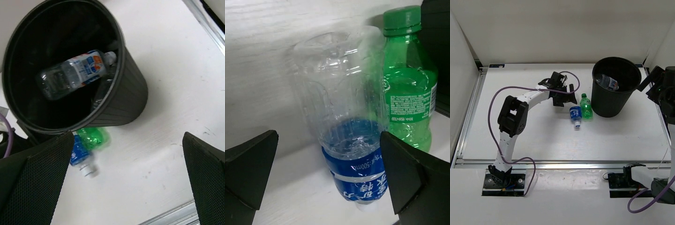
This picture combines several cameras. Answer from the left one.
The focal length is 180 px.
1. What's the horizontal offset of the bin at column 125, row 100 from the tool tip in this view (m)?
0.012 meters left
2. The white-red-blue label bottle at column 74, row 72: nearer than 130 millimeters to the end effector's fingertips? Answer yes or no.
no
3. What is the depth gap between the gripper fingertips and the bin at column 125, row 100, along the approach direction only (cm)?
15.8 centimeters
